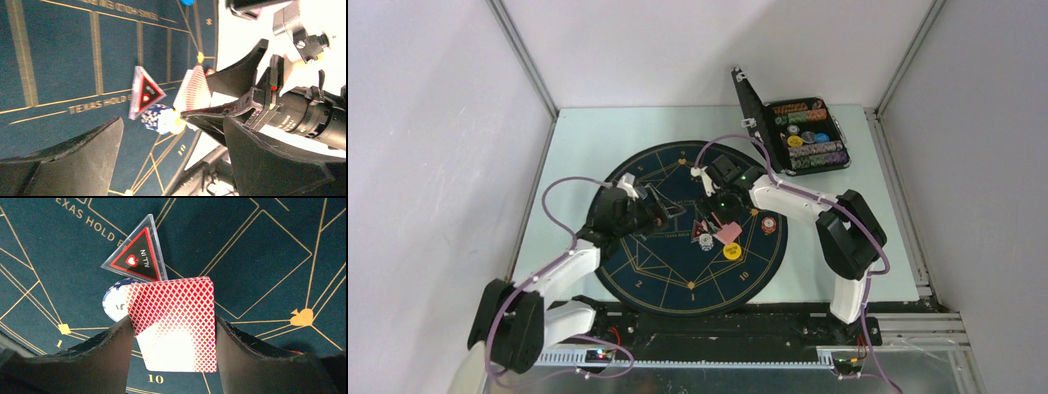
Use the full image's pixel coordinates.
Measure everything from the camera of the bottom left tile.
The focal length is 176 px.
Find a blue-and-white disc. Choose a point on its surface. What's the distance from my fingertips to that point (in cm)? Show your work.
Where the fingertips would meet: pixel (173, 317), depth ≈ 14.9 cm
Blue-and-white disc: pixel (114, 305), depth ≈ 16.6 cm
Ahead = object depth - fingertip depth = 16.6 - 14.9 = 1.7 cm
Right of the fingertips ≈ -5.6 cm
Down from the fingertips ≈ -0.9 cm
Distance = sqrt(ahead^2 + right^2 + down^2) = sqrt(1.7^2 + (-5.6)^2 + (-0.9)^2) = 5.9 cm
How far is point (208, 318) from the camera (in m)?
0.12
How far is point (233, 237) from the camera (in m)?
0.15
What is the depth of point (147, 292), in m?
0.12
